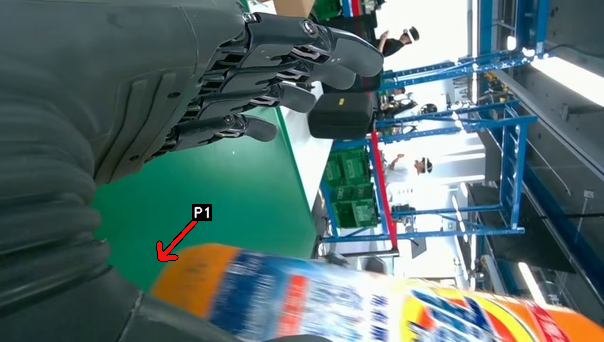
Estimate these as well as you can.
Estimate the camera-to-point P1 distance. 0.400 metres.
